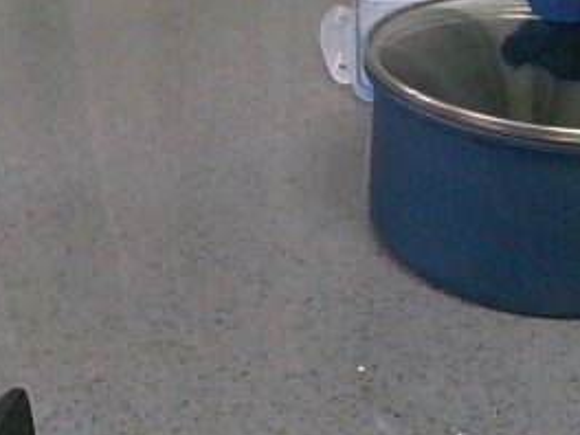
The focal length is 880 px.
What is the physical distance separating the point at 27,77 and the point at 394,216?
1.071ft

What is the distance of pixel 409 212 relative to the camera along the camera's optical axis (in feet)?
1.233

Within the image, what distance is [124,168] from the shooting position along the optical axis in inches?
19.11

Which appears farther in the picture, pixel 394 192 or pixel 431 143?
pixel 394 192

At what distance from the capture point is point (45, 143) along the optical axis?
1.678 feet

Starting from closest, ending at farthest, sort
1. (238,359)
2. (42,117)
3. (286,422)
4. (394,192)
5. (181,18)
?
1. (286,422)
2. (238,359)
3. (394,192)
4. (42,117)
5. (181,18)

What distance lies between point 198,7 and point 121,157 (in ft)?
0.880

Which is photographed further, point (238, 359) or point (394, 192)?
point (394, 192)

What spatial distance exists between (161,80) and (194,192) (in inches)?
6.40

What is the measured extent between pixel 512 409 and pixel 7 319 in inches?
8.19

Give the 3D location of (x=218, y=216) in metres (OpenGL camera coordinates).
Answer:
(-0.036, 0.001, -0.439)

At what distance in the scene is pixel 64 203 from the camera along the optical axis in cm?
45.2

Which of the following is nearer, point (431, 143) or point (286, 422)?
point (286, 422)

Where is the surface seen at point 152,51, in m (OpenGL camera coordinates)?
(-0.100, 0.121, -0.643)

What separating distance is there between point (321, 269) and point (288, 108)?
7.03 inches

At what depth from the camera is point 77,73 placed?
0.606 m

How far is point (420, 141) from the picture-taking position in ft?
1.158

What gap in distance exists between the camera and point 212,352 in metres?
0.348

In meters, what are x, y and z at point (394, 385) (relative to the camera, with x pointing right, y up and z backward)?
(0.039, -0.063, -0.330)

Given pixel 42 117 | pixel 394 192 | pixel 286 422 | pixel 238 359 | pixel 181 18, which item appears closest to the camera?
pixel 286 422

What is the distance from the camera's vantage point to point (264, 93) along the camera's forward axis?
571 mm

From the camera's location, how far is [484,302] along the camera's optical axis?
369 mm

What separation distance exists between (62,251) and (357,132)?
0.193m
